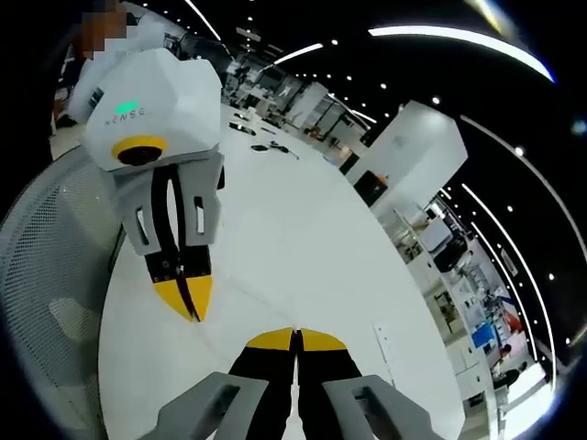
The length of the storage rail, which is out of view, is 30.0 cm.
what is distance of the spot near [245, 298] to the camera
0.305 m
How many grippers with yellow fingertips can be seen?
Two
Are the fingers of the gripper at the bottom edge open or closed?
They are closed, with the tips together.
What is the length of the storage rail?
30.0 cm
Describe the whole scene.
A long white table runs through a large room with a dark ceiling and bright strip lights. Robot grippers with yellow tips are over the near part of the table, and a few dark items lie at its far end. Grey mesh is at the left, and cluttered desks and shelves are in the background.
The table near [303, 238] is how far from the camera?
0.532 m
